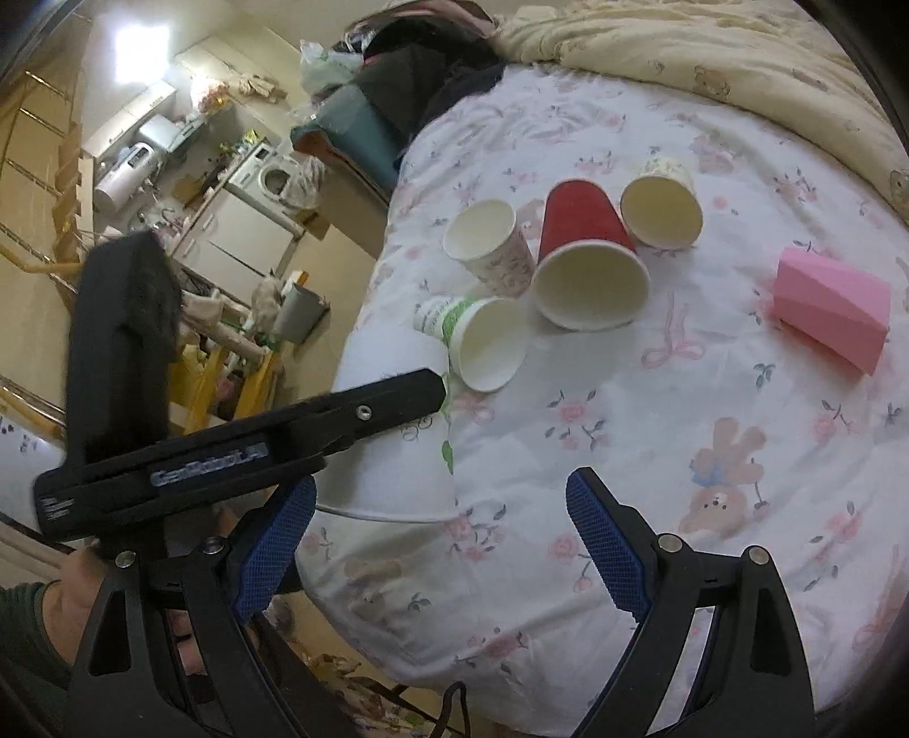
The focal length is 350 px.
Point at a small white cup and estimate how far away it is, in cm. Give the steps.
Position in the image: (484, 334)
Edges: (450, 297), (516, 371)
Size in the image = sqrt((516 - 450)**2 + (371 - 297)**2) = 99 px
Actual size ~ 8.1 cm
Depth = focal length * actual size / size in the image = 350 * 8.1 / 99 = 28.6 cm
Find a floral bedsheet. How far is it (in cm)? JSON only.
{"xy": [711, 419], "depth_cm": 17.4}
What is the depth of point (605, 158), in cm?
32.1
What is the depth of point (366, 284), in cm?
146.3
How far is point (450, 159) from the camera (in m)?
0.484
